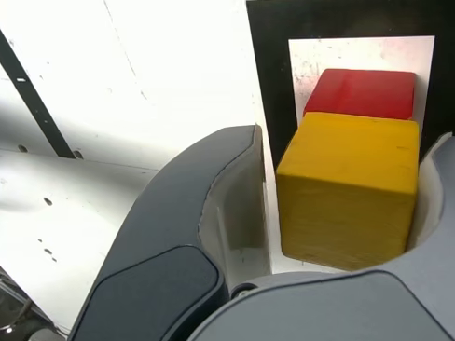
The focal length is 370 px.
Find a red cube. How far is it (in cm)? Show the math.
Location: (364, 93)
Endpoints: (313, 90), (414, 96)
Apparent size = √((414 - 313)² + (96 - 90)²) = 101 px
Physical size ≈ 4.0 cm
Distance from the camera = focal length × physical size / apparent size = 370 × 4.0 / 101 = 14.7 cm
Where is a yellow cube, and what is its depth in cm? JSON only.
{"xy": [350, 188], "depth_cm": 10.0}
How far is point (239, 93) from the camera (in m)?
0.196
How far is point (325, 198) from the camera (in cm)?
10.5
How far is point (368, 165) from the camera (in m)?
0.105
